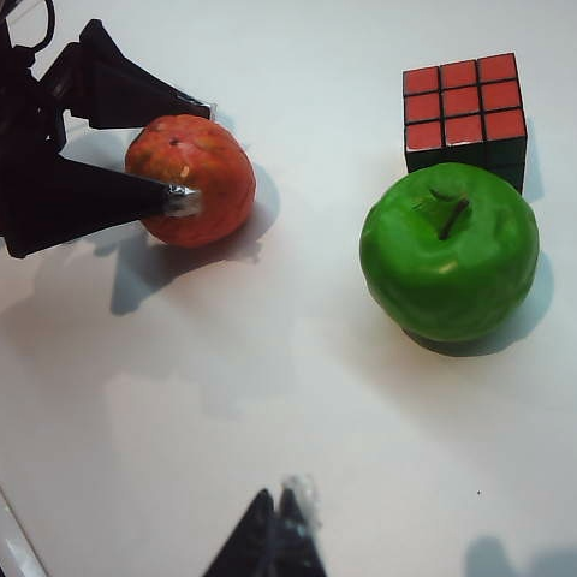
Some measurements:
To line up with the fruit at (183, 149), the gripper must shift left.
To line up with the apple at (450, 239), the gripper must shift right.
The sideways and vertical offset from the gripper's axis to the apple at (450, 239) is 5.6 cm to the right and 2.1 cm down.
